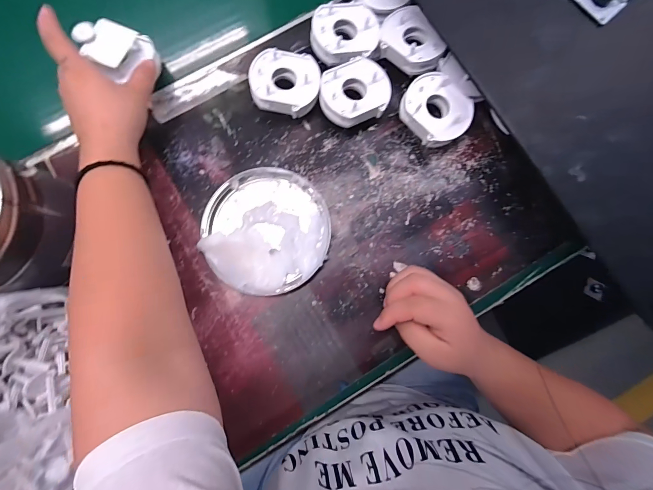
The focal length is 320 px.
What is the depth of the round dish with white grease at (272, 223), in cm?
33.0
